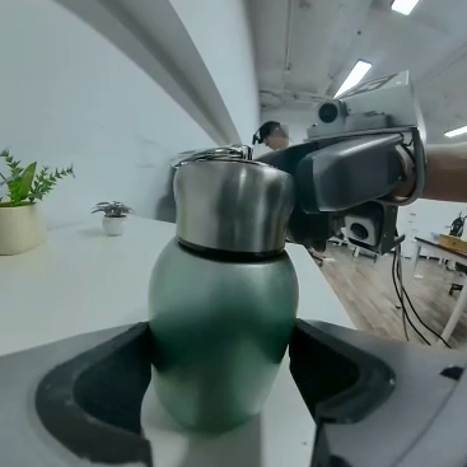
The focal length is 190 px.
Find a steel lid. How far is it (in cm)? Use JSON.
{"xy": [232, 210], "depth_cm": 6.0}
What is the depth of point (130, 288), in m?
0.228
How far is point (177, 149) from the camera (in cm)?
101.1
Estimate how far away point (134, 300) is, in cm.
20.3
